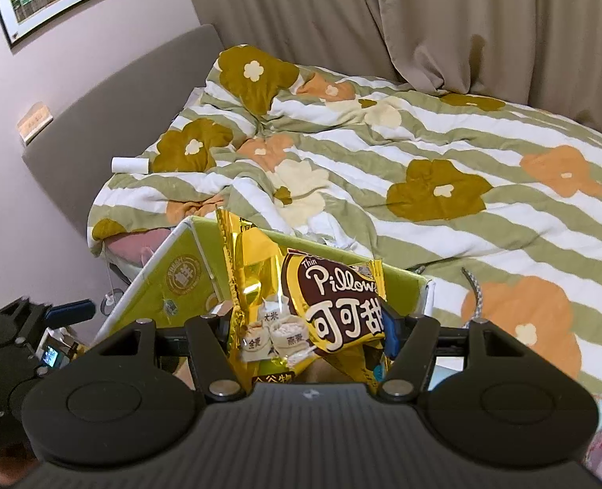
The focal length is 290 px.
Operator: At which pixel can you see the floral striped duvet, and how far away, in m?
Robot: <385, 155>, 0.743 m
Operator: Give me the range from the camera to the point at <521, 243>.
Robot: 0.487 m.
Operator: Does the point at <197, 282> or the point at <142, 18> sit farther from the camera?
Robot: The point at <142, 18>.
